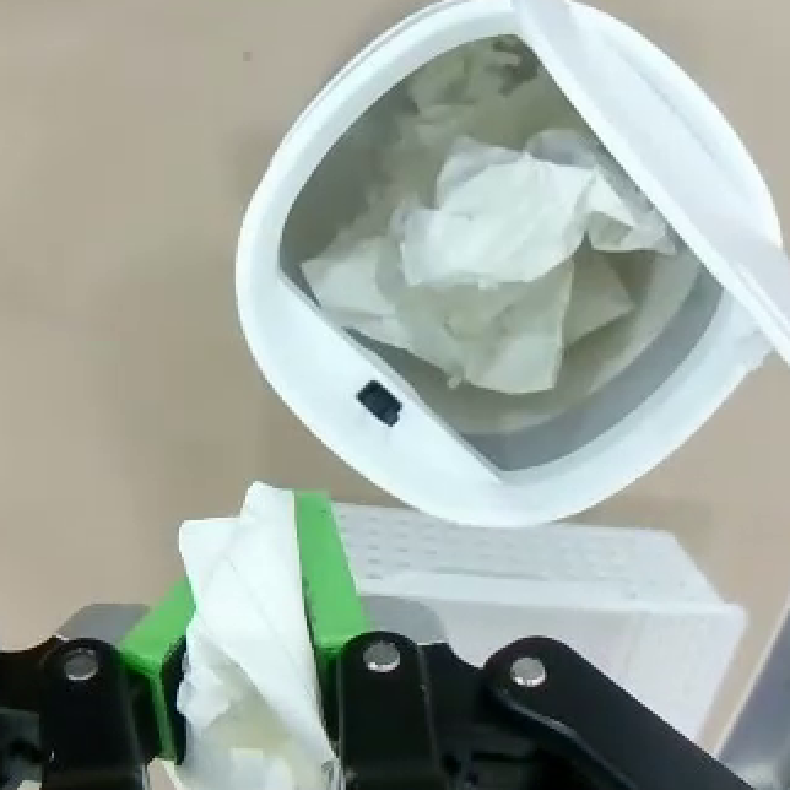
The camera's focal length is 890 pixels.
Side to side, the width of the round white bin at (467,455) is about 13.2 cm.
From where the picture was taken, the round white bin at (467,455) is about 24.2 cm away.
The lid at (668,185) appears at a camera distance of 11.3 cm.
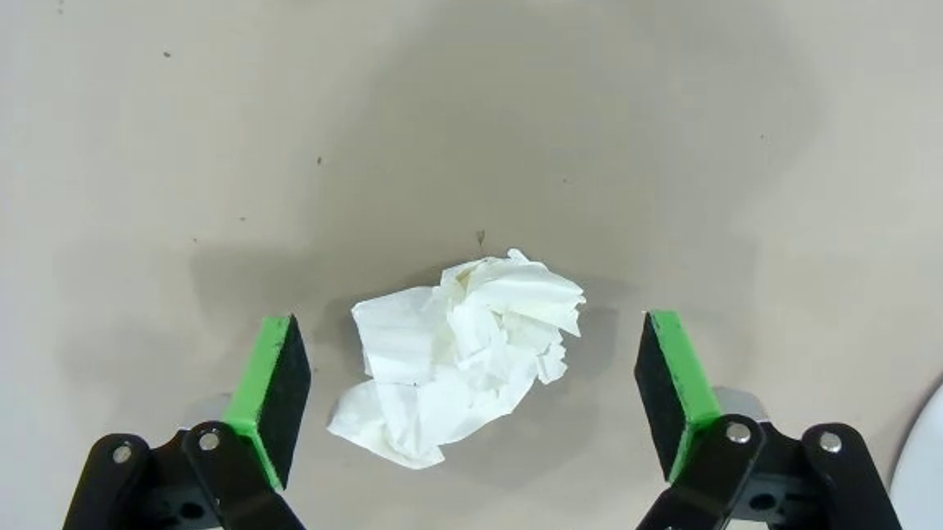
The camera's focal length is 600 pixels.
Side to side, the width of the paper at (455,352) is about 3.7 cm.
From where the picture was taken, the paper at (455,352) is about 12.4 cm away.
